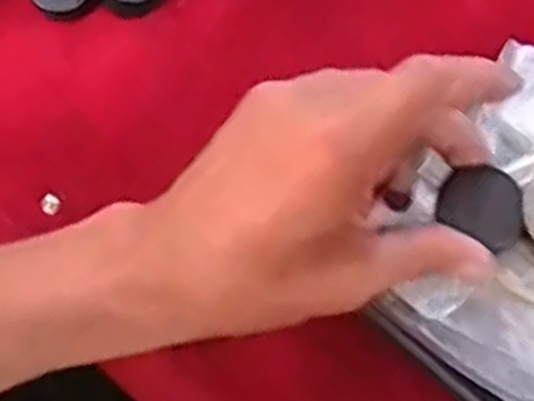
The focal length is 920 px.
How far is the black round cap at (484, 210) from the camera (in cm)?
35.4
